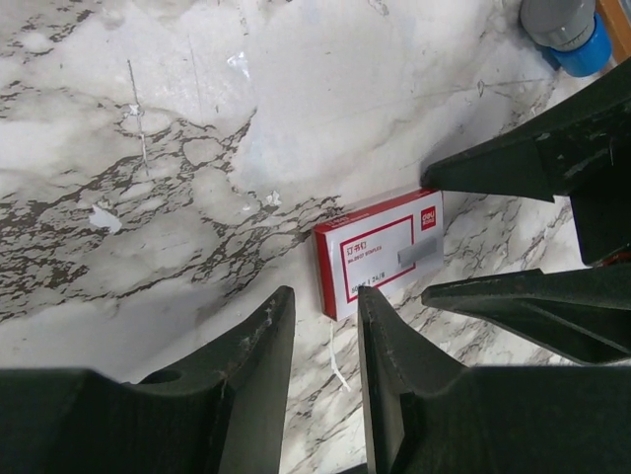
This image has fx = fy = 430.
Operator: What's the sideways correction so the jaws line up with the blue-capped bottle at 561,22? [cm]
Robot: 11.5cm to the right
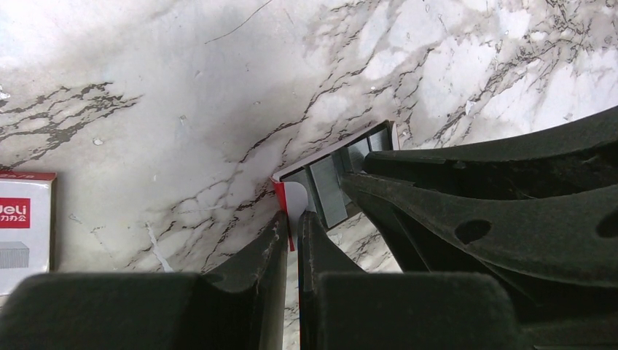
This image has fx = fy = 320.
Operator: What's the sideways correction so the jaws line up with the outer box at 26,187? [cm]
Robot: 8.1cm to the left
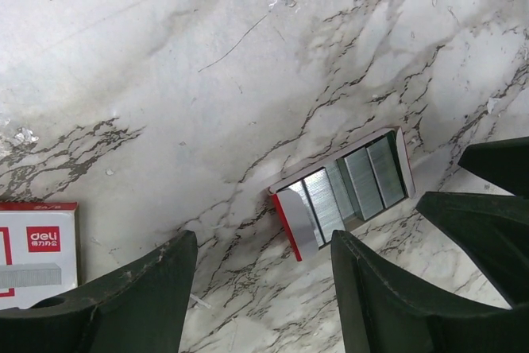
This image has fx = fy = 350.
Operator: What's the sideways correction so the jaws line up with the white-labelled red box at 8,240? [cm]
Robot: 8.8cm to the left
